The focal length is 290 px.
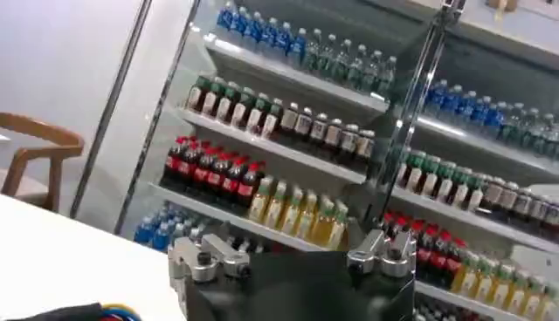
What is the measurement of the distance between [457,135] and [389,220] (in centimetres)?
46.6

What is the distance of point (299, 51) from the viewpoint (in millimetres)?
1304

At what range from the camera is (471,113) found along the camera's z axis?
1318 mm

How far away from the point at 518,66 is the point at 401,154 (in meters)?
0.66

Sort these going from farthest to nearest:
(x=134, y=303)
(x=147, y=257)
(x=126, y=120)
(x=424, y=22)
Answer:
(x=126, y=120)
(x=424, y=22)
(x=147, y=257)
(x=134, y=303)

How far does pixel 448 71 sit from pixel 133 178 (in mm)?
1506

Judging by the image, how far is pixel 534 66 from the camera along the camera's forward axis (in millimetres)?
1186

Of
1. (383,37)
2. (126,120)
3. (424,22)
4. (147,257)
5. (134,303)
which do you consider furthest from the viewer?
(126,120)

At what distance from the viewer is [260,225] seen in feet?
4.08

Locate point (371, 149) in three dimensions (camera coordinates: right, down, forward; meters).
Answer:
(0.398, -0.074, 1.298)

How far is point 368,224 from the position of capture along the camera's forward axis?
3.801 ft

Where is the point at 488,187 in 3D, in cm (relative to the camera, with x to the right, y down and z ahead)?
(93.1, 9.9, 129.6)

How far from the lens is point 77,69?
187.3cm

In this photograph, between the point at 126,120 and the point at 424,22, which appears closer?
the point at 424,22

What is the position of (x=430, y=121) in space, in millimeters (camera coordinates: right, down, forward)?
(620, -187, 1212)

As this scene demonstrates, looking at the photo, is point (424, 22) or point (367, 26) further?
point (367, 26)

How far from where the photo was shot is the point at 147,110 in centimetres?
184.9

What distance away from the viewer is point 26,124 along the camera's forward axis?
152.3 cm

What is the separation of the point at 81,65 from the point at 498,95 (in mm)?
2460

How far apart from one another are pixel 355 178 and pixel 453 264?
57.9 cm

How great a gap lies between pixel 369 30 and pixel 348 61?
22.9 centimetres

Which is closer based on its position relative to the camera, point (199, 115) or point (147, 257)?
point (147, 257)

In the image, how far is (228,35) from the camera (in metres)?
1.33
